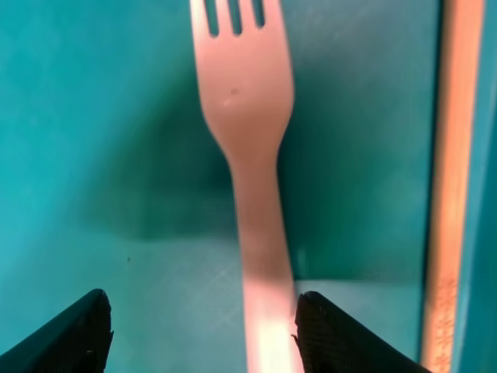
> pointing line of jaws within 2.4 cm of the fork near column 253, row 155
No.
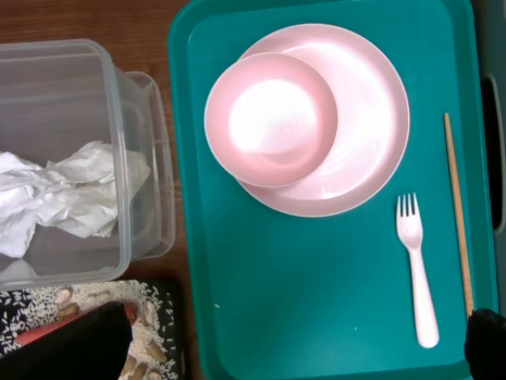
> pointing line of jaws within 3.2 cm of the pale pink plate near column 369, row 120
No.
